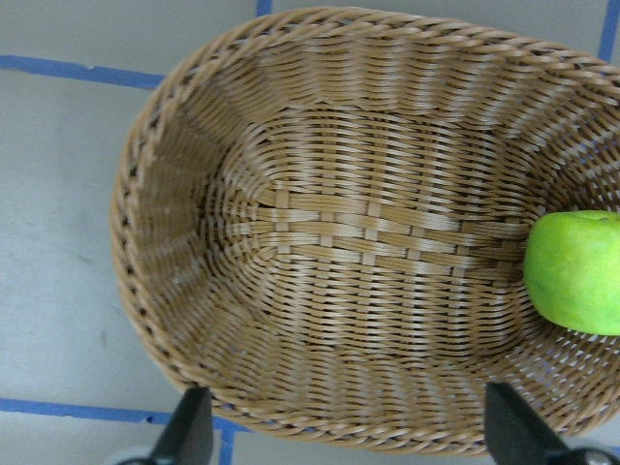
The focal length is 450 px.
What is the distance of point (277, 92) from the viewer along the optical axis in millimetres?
276

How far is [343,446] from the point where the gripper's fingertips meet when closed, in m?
0.12

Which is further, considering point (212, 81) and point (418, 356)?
point (418, 356)

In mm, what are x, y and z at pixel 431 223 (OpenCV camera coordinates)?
(80, -4, 310)

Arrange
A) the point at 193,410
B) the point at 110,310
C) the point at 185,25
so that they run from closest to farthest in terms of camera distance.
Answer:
1. the point at 193,410
2. the point at 185,25
3. the point at 110,310

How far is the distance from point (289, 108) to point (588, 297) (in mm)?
212

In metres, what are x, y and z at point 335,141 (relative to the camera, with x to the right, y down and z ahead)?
(0.013, -0.058, 0.298)

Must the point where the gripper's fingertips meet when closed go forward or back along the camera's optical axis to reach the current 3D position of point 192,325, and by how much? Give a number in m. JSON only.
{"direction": "forward", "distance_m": 0.112}

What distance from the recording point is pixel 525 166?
1.031ft

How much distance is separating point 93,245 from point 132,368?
0.09 m

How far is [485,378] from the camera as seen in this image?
316mm

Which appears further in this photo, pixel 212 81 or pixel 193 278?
pixel 193 278

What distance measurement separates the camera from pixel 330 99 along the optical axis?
0.955 ft

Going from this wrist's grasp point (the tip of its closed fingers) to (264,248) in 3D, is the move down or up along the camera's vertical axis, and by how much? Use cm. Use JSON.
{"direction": "up", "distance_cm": 4.7}

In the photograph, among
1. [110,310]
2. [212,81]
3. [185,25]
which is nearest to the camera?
[212,81]

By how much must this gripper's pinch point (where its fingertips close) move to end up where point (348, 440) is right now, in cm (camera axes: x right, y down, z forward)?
(0.8, 6.5, 10.5)

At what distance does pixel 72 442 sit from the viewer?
32.6 cm

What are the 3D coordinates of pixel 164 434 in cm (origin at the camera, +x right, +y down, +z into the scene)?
(-3.9, 5.3, 11.6)

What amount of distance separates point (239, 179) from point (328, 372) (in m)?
0.14

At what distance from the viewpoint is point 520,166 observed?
1.028ft

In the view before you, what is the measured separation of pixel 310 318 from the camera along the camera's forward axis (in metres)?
0.31

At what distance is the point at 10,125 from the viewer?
0.29 m

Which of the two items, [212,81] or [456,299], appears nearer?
[212,81]

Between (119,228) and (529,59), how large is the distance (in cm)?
24.3

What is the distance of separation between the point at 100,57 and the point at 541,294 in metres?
0.32

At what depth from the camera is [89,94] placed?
289 mm

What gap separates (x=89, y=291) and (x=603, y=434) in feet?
1.32
